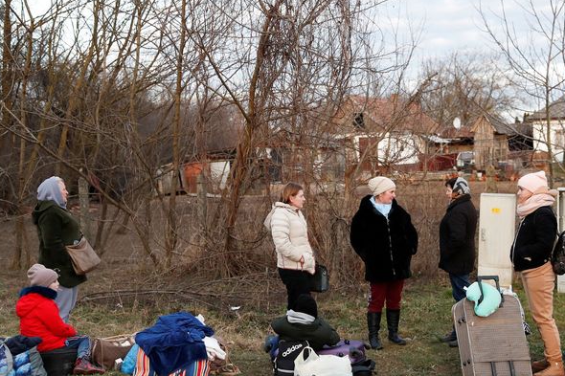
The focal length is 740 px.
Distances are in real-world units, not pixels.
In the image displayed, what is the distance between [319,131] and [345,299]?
2381 mm

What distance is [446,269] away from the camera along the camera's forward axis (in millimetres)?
7713

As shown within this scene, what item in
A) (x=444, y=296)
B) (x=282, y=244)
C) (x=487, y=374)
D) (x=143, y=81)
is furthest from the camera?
(x=143, y=81)

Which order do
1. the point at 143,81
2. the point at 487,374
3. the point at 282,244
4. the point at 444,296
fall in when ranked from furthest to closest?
the point at 143,81
the point at 444,296
the point at 282,244
the point at 487,374

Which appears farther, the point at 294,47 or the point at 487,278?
the point at 294,47

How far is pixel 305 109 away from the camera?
401 inches

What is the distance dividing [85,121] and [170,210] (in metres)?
2.01

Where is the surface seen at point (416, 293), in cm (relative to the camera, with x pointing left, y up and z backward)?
(-186, -146, -1030)

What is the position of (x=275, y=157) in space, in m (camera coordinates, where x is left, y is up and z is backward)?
(0.10, 0.44, -10.68)

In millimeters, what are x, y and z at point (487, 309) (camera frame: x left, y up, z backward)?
(-1681, -995, -6059)

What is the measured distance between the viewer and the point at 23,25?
504 inches

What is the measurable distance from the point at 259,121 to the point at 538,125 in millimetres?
5788

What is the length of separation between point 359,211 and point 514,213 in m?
4.06

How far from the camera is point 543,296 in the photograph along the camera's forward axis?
6130 mm

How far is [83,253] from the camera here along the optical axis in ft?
23.8

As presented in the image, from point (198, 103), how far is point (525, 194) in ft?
21.7

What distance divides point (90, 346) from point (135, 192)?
22.4ft

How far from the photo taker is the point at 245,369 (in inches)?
263

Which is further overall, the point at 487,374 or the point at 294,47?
the point at 294,47

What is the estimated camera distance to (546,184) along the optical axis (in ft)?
20.8

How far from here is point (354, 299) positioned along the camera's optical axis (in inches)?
387

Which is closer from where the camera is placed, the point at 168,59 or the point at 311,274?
the point at 311,274

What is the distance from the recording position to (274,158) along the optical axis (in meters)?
10.7
